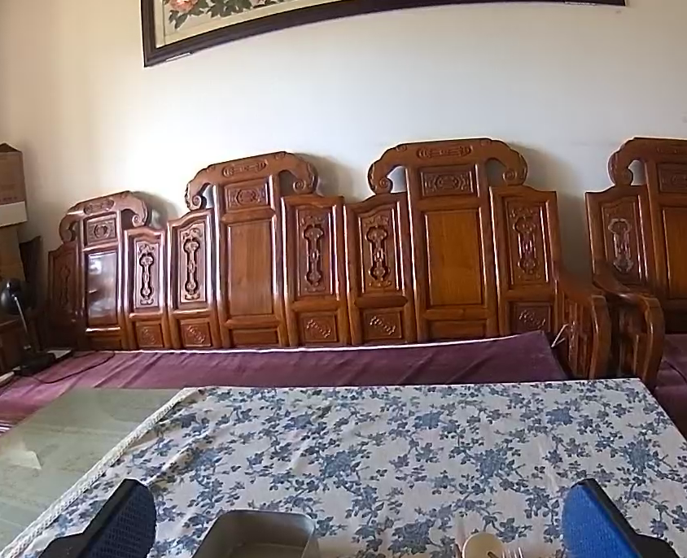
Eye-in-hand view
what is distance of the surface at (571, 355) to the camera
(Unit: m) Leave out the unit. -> 1.229
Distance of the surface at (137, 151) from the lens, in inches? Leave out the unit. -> 75.2
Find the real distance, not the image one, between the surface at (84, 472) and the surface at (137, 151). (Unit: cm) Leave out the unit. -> 150.4
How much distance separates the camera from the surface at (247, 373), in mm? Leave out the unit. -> 1463
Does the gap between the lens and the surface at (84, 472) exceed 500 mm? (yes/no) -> yes
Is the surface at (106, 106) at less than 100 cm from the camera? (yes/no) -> no
